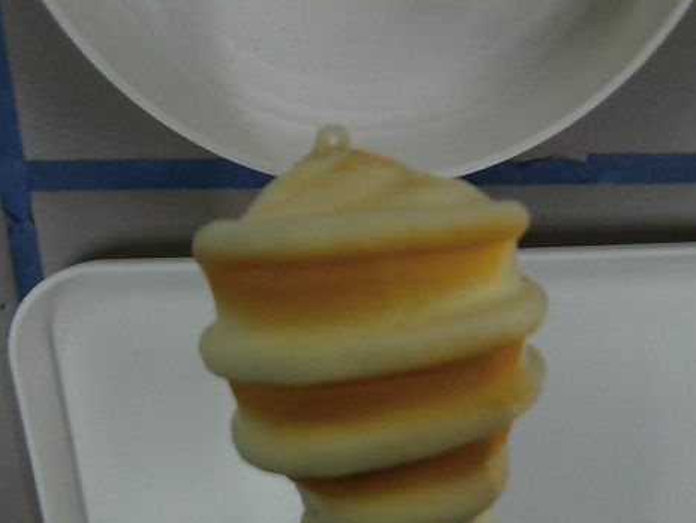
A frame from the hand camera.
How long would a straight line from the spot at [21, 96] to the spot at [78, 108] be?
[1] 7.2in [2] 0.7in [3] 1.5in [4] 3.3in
2
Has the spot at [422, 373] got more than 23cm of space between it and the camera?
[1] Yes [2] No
2
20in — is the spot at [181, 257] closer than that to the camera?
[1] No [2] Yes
2
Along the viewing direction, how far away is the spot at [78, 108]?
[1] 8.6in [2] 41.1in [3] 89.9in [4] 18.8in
1
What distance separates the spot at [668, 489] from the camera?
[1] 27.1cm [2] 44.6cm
1
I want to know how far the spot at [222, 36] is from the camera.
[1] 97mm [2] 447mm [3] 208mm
3
